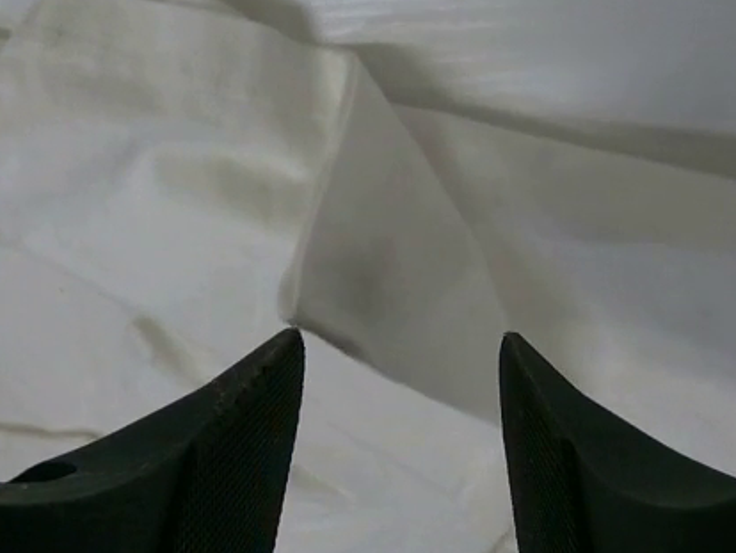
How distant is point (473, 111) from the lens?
0.580 feet

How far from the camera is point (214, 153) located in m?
0.193

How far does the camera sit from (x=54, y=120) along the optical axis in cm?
20.3

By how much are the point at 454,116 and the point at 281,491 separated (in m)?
0.101

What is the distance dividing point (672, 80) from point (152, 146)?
0.449 ft

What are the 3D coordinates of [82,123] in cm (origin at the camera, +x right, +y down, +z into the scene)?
(-7.9, -4.3, 20.0)

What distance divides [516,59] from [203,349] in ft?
0.501

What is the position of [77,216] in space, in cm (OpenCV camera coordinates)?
(-8.8, -1.9, 22.0)

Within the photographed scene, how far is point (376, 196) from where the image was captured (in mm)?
182

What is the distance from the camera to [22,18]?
210mm

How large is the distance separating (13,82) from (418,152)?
0.390ft

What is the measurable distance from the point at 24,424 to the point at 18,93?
18.8 cm

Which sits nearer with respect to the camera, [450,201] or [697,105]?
[697,105]

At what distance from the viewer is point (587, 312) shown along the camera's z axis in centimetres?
19.7

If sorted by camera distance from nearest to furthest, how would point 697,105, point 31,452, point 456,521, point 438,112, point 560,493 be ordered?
point 560,493 < point 697,105 < point 438,112 < point 456,521 < point 31,452

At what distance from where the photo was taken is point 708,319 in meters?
0.185

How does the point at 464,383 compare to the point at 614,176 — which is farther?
the point at 464,383

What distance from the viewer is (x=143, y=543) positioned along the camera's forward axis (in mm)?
70

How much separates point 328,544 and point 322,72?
21.0 centimetres

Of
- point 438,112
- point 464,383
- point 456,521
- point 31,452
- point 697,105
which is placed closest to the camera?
point 697,105

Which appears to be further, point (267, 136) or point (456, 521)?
point (456, 521)

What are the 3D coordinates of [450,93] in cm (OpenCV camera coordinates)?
(2.1, -4.7, 17.6)

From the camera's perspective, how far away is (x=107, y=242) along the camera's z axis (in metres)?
0.223
